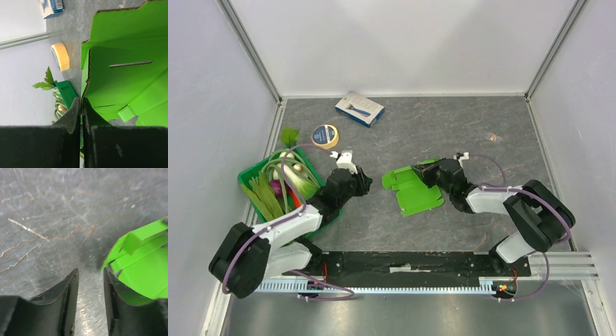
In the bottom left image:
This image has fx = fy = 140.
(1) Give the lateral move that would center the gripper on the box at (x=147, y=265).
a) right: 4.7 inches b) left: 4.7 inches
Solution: a)
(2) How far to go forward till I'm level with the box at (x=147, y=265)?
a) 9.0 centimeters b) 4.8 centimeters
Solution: a)
